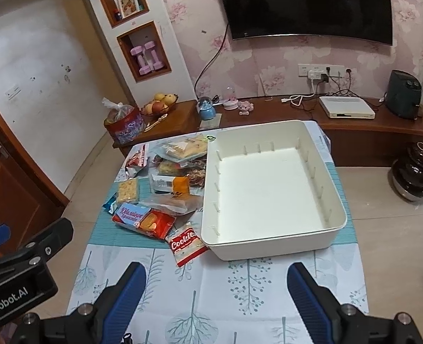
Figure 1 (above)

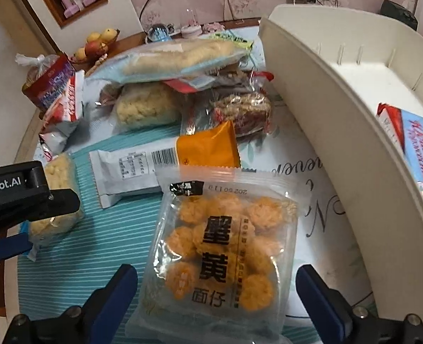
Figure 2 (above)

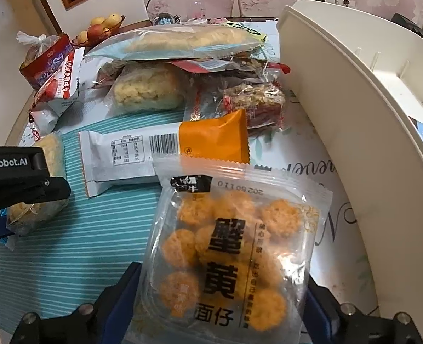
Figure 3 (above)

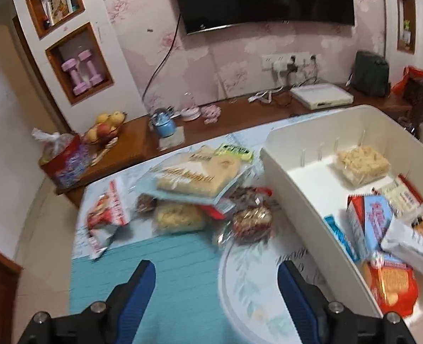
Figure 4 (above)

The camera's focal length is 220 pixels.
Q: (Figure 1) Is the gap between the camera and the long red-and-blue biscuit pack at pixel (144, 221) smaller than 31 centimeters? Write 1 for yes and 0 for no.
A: 0
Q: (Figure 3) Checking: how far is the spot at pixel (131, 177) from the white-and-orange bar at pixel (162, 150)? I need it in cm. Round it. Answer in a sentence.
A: The distance is about 3 centimeters.
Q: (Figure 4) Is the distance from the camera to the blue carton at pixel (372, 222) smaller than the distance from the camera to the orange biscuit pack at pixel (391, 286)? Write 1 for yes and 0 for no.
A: 0
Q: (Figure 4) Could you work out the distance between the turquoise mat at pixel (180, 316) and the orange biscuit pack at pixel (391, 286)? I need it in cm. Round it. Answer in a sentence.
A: The distance is about 24 centimeters.
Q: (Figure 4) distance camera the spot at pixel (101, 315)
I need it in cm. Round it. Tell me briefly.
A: Approximately 6 centimeters.
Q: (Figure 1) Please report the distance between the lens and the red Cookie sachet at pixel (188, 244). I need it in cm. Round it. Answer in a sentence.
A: It's 43 centimeters away.
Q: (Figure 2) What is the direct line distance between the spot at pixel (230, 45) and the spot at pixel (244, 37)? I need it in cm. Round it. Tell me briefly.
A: 10 centimeters or so.
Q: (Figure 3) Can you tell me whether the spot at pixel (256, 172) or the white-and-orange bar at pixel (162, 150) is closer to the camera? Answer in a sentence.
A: Pretty sure it's the spot at pixel (256, 172).
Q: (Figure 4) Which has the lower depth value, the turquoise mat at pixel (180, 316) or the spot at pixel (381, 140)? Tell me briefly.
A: The turquoise mat at pixel (180, 316).
